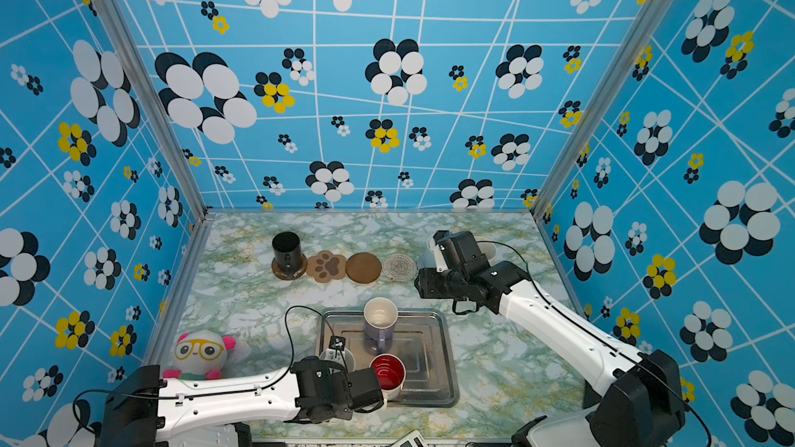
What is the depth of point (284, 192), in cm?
122.0
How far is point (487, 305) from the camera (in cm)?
59.6
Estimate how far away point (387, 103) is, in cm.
96.9
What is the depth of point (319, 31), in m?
0.838
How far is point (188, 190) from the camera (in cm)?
118.1
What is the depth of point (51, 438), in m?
0.648
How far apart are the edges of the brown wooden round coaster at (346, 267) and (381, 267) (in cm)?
10.9
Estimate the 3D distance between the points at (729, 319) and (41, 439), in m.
1.271
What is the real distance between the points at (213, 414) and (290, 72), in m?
0.804
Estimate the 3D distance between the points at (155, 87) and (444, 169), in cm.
86.3
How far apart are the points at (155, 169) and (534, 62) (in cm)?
104.7
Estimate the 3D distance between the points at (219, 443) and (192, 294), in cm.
52.1
